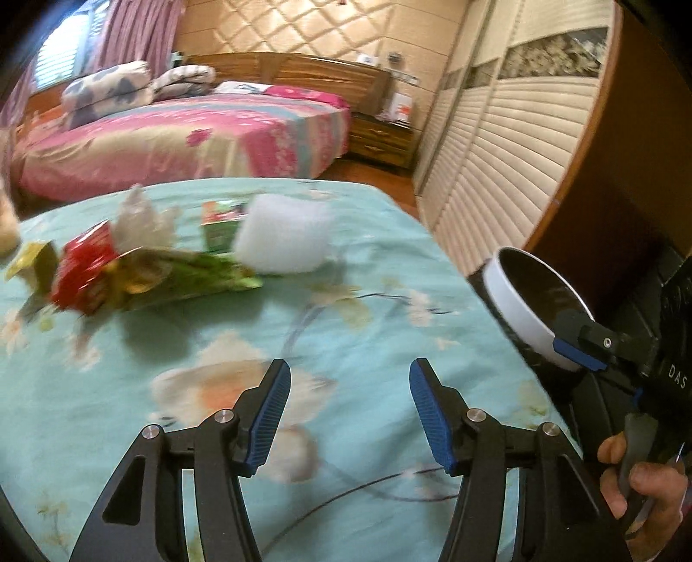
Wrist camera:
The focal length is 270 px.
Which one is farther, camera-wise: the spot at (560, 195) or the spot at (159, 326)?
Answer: The spot at (560, 195).
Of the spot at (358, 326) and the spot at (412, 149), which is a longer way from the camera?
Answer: The spot at (412, 149).
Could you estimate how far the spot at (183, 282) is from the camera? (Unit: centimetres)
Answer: Roughly 18 centimetres.
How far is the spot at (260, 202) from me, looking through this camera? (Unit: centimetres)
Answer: Roughly 20 centimetres.
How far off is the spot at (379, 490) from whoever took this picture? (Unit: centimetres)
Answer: Roughly 13 centimetres.
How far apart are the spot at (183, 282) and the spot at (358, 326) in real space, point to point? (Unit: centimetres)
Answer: Roughly 14 centimetres.
